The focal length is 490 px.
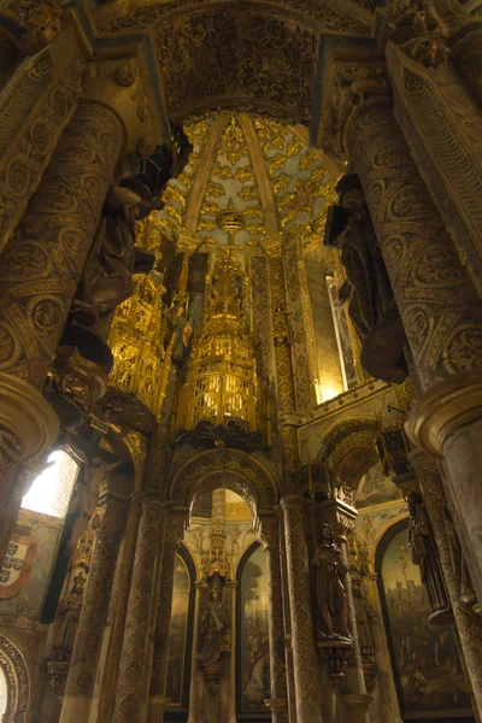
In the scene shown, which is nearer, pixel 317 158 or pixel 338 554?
pixel 338 554

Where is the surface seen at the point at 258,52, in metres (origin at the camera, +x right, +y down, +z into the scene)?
(0.21, -3.74, 5.88)

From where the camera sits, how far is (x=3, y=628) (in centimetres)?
1015

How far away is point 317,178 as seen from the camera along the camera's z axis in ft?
47.1

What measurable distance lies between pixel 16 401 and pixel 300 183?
547 inches

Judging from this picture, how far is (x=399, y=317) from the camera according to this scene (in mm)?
3547

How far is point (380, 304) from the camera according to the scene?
396 cm

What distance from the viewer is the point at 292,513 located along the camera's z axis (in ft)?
28.8

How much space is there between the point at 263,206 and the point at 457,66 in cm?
1135

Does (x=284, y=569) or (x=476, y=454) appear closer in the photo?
(x=476, y=454)

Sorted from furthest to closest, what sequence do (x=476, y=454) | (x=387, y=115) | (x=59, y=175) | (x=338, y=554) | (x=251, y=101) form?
(x=338, y=554)
(x=251, y=101)
(x=387, y=115)
(x=59, y=175)
(x=476, y=454)

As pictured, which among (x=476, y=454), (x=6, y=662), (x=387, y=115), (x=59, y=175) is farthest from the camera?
(x=6, y=662)

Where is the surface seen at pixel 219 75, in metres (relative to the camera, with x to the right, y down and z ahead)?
(-0.26, -3.58, 6.08)

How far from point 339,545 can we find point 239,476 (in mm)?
2447

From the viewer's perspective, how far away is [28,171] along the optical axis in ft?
10.6

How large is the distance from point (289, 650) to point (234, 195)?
1290cm

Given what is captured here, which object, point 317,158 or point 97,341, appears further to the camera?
point 317,158

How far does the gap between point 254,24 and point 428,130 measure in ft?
11.0

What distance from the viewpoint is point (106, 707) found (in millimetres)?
7223

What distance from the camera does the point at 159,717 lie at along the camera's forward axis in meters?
7.38

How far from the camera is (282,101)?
6.12 meters

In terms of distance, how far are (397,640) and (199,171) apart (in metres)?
14.2

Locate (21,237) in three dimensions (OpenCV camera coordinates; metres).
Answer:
(-1.42, -0.80, 3.14)
